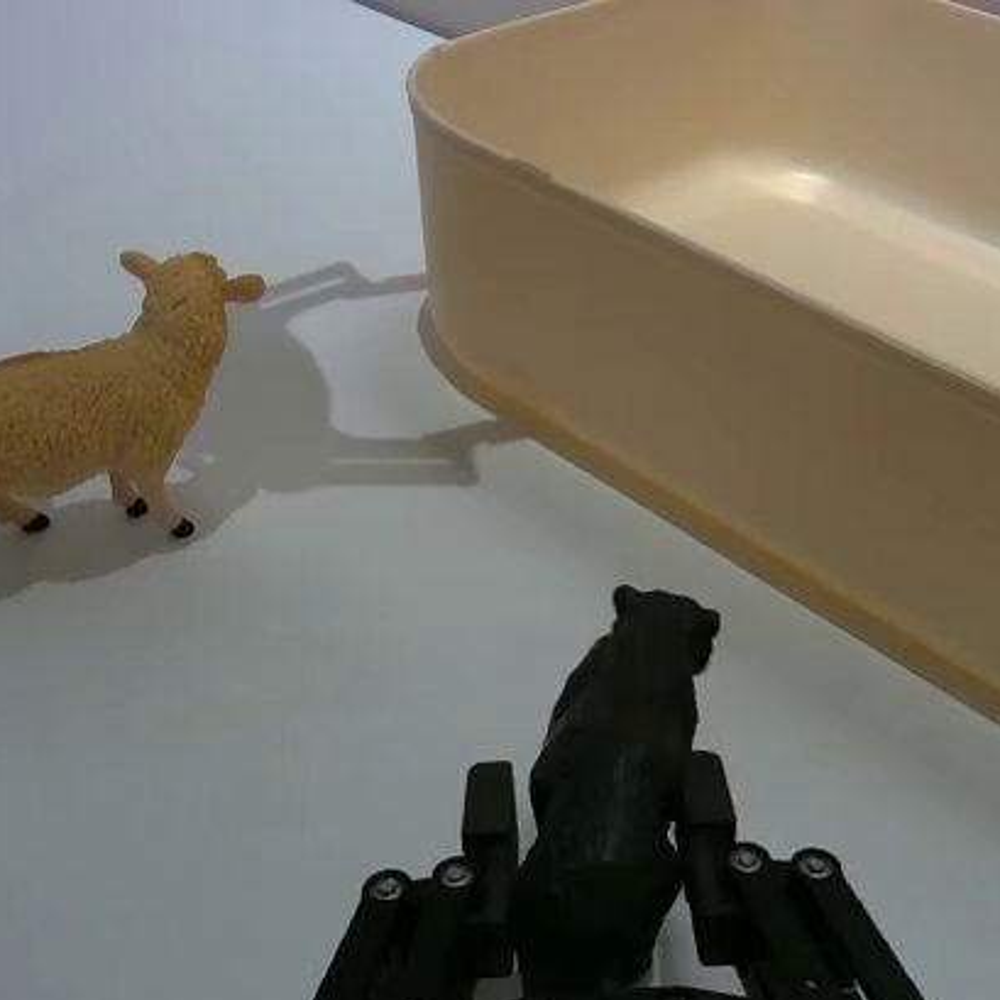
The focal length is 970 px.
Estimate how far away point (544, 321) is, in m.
0.26
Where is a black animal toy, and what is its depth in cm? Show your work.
Position in the image: (617, 766)
Opposite edges: (532, 781), (679, 803)
Size in the image = sqrt((679 - 532)^2 + (803 - 781)^2) = 149 px
Real size ≈ 2.5 cm
Depth = focal length * real size / size in the image = 970 * 2.5 / 149 = 16.3 cm
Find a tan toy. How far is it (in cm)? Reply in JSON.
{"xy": [25, 429], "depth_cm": 20.1}
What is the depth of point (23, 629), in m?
0.22
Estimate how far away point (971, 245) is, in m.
0.39
